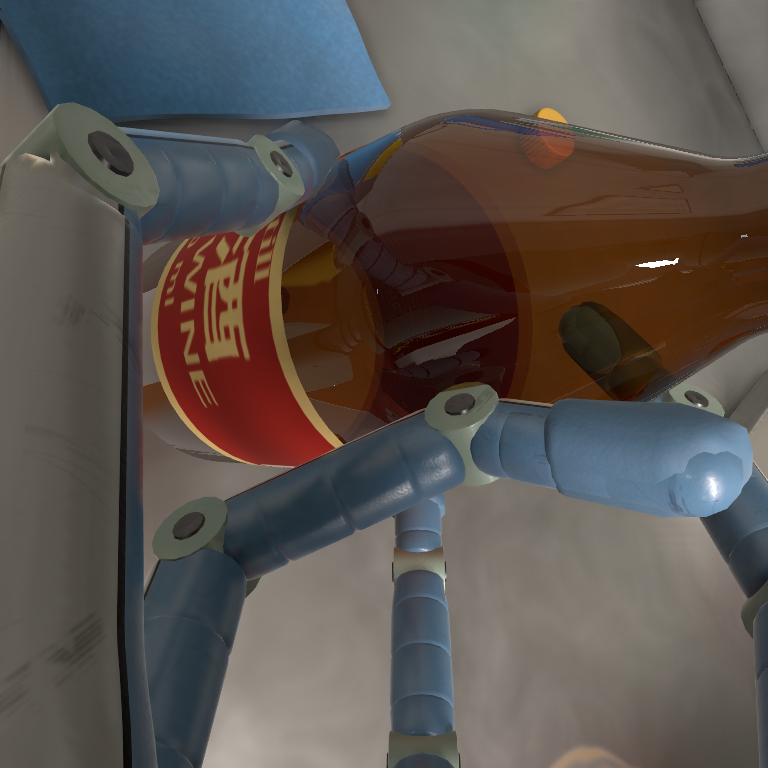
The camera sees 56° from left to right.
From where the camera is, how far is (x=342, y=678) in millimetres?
274

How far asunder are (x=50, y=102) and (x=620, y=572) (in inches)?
13.28

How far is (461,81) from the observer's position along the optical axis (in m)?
0.416

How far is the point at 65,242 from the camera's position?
66 millimetres

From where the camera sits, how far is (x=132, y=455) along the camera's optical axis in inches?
2.27

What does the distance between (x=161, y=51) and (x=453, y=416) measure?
248mm

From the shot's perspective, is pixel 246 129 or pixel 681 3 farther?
pixel 681 3

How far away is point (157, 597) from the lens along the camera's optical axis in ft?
0.349

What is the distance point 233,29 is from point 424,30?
0.427 ft

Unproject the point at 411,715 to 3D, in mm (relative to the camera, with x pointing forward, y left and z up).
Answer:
(149, -6, -68)

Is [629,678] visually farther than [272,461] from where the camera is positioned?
Yes

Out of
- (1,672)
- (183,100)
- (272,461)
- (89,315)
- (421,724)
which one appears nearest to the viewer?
(1,672)

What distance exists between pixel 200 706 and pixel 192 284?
0.350ft

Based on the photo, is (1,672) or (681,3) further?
(681,3)

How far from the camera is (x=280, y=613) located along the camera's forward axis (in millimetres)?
267

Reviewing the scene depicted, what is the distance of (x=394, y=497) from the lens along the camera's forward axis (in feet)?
0.380

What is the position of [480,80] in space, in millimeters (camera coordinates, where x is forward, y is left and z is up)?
(426, -57, 178)

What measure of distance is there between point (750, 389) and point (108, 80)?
443 mm

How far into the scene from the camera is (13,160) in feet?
0.242

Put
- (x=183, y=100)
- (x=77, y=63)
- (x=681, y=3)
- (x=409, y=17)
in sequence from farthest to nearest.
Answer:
(x=681, y=3) > (x=409, y=17) > (x=183, y=100) > (x=77, y=63)

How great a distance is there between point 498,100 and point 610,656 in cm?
31.5

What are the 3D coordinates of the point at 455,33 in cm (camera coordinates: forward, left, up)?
(42.5, -4.2, 20.5)

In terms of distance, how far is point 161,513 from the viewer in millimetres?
252
